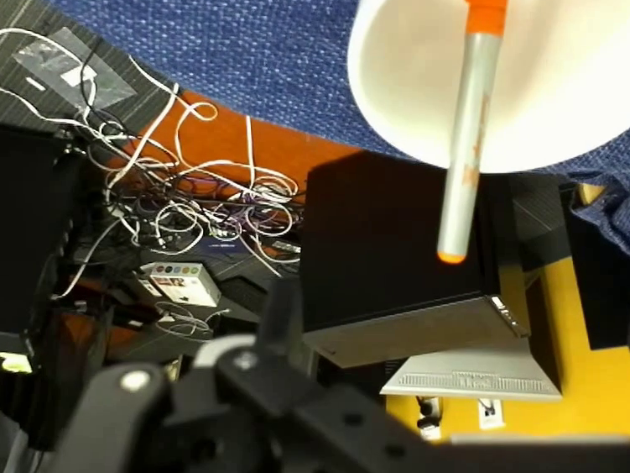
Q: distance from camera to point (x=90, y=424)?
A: 0.3 feet
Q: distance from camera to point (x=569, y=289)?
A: 5.2 feet
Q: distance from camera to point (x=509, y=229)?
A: 4.3 feet
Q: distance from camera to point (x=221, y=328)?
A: 8.0 feet
